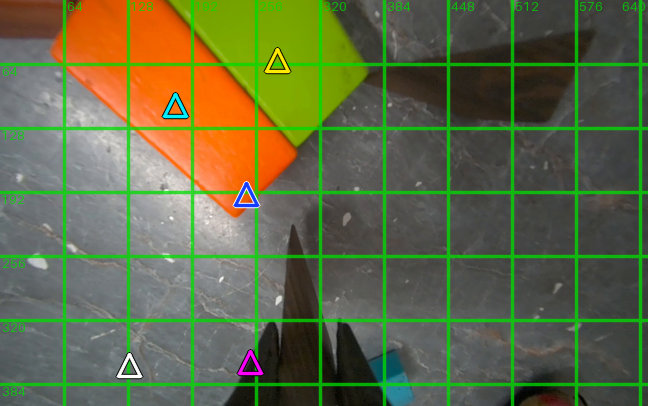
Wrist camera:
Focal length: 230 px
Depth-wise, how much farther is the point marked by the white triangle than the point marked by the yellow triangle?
0.069 m
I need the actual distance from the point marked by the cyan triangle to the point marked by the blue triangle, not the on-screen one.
0.029 m
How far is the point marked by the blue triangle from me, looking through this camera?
0.072 m
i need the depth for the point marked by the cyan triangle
0.061 m
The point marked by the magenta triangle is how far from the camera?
0.071 m
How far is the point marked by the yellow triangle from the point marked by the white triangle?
0.168 m
